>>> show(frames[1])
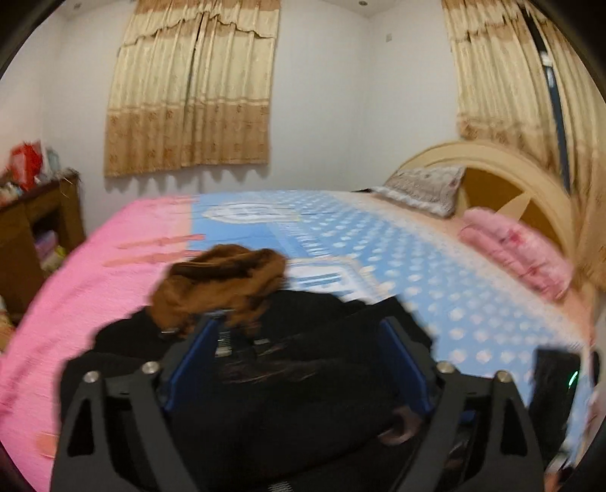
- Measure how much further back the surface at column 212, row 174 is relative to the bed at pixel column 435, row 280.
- 132 centimetres more distance.
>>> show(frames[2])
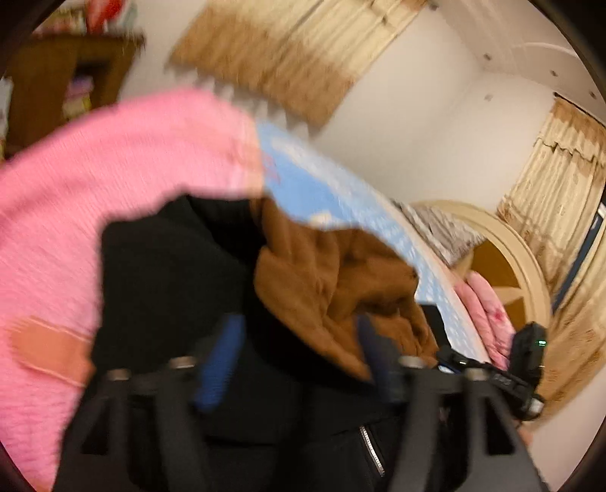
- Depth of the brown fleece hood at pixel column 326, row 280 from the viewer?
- It's roughly 20 centimetres from the lens.
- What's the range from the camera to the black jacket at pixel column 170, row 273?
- It's 14 centimetres away.
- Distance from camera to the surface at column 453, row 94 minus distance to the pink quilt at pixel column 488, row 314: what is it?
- The surface at column 453, row 94 is 77 centimetres farther back.
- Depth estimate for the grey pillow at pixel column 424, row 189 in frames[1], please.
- The depth is 124 centimetres.
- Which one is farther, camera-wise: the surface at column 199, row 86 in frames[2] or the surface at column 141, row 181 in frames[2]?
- I'd go with the surface at column 199, row 86 in frames[2].
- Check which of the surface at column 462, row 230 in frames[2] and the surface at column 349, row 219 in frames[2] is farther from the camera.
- The surface at column 462, row 230 in frames[2], it's more distant.
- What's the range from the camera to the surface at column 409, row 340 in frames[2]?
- 24 centimetres.
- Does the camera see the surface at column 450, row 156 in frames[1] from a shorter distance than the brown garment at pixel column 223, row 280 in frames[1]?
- no
